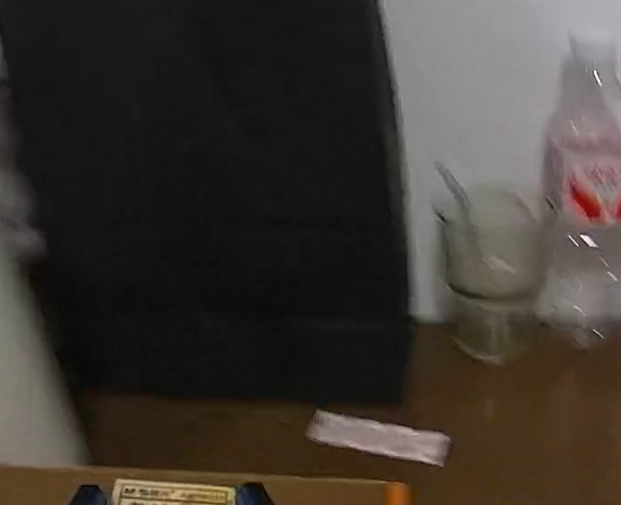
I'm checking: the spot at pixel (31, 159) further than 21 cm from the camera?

Yes.

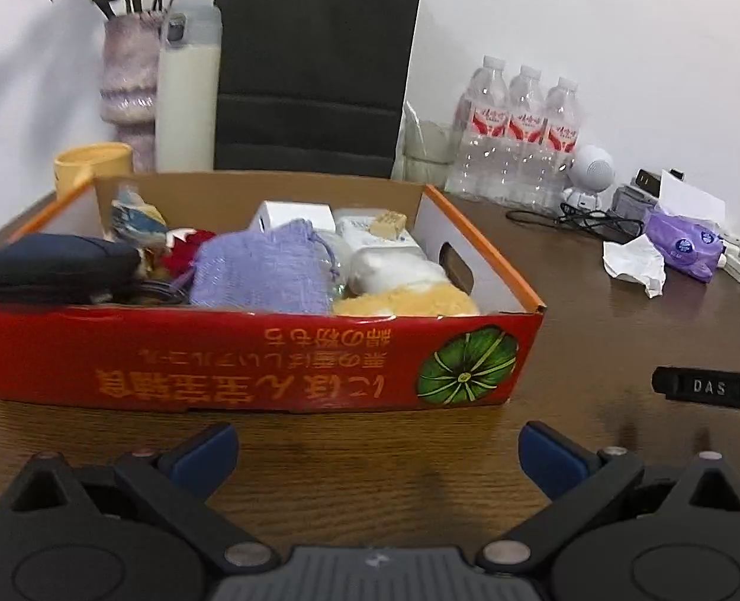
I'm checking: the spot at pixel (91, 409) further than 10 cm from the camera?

Yes.

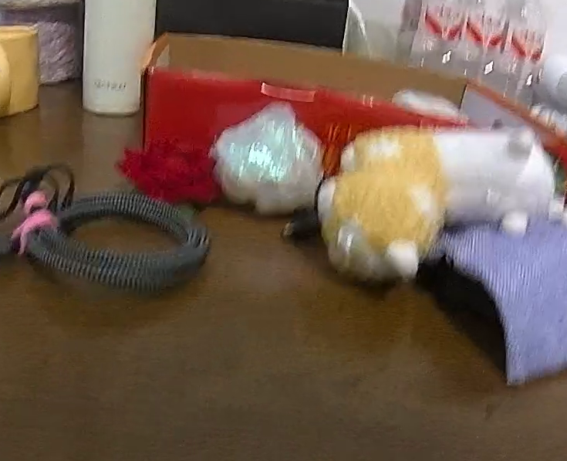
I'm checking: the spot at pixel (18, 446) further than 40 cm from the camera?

No.

